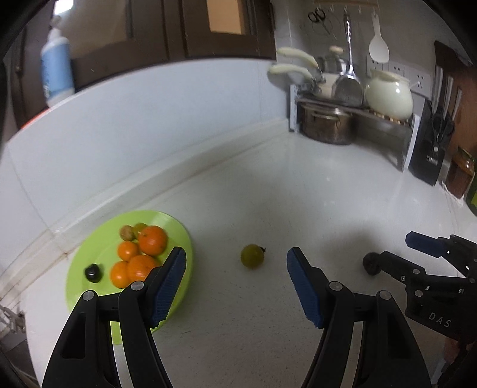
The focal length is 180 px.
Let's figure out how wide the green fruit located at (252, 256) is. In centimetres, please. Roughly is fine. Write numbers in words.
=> Three centimetres.
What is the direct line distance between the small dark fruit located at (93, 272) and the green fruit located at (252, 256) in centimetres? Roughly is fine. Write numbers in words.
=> Twenty-two centimetres.
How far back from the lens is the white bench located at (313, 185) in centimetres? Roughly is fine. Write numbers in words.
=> Thirty-three centimetres.
